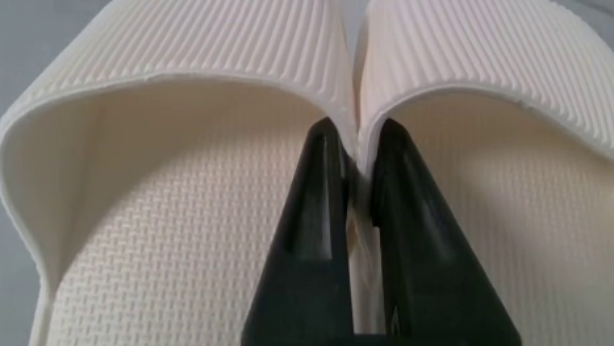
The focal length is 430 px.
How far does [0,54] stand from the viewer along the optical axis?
1504 millimetres

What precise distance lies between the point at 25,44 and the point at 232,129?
1.687 metres

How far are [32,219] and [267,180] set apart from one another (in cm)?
7.8

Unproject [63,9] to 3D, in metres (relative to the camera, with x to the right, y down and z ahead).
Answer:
(-0.864, -0.580, 1.509)

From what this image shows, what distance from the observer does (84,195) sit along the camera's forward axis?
0.161 metres

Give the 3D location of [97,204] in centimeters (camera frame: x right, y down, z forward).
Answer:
(-7.4, 1.1, 15.4)

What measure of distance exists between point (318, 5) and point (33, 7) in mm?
1800

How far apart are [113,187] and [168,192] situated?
2.2 centimetres

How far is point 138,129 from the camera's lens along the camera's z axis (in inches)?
6.60

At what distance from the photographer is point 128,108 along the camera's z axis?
0.166m

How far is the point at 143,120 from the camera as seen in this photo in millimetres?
168

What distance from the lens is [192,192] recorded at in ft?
0.524

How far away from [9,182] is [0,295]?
1.363m

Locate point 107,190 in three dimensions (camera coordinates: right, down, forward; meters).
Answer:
(-0.074, 0.006, 0.162)

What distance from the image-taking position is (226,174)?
165mm

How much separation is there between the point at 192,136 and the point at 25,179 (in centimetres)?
5.7

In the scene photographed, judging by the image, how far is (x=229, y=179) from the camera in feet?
0.535

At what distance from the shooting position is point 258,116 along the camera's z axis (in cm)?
16.6
